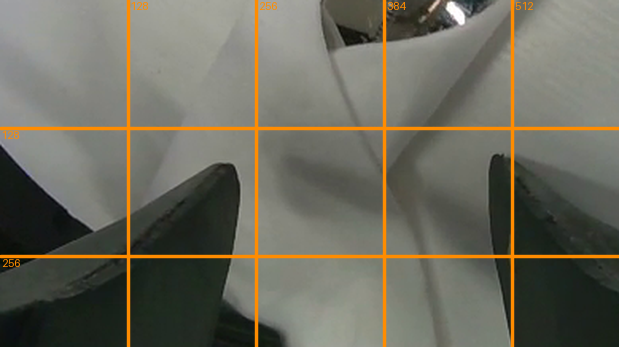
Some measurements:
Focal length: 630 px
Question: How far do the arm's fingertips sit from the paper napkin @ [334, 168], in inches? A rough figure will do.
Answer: 1 inch

